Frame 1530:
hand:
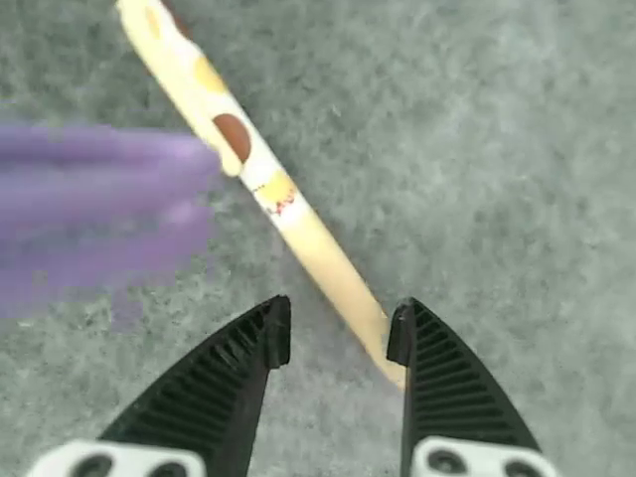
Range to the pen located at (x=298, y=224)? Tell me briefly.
Maybe 11.8 centimeters.
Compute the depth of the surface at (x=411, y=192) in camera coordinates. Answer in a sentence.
It's about 12.5 centimeters away.
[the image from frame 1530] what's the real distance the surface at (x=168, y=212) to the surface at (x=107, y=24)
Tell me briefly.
approx 4.9 centimeters
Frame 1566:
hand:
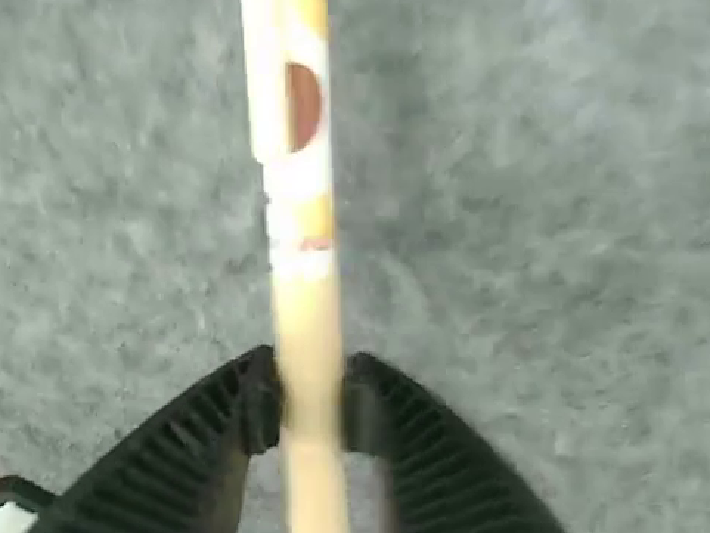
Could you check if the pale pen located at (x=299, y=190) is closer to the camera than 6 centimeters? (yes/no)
No.
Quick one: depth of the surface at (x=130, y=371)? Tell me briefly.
16.3 centimeters, roughly.
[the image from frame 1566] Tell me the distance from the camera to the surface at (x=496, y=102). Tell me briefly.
Estimated at 12.6 centimeters.
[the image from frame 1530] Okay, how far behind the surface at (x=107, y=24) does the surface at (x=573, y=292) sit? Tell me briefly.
2.3 centimeters more distance.
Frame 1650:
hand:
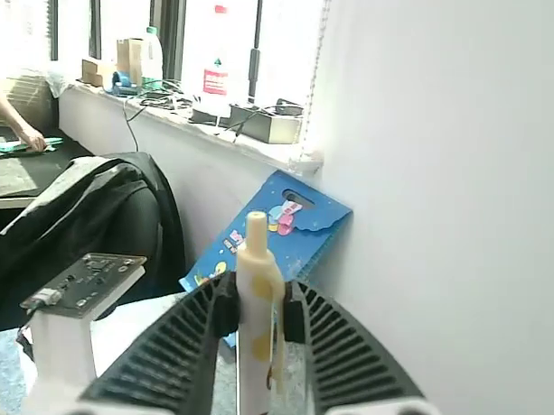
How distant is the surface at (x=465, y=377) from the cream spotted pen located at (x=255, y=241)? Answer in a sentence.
The distance is about 47.7 centimeters.
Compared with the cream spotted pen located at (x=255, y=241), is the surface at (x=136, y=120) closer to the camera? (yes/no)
No.
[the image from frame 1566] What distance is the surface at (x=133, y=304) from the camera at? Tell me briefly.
Estimated at 15.3 centimeters.
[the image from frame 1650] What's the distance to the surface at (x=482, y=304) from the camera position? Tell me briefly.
About 46.5 centimeters.
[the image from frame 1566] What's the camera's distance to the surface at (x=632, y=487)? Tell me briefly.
Looks like 17.4 centimeters.
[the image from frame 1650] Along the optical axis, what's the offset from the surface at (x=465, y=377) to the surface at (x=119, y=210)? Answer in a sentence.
Depth difference is 38.6 centimeters.
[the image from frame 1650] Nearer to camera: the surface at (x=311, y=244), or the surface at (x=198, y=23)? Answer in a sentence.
I'd say the surface at (x=311, y=244).
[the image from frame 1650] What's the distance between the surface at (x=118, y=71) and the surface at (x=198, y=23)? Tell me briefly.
Around 40.7 centimeters, point to point.
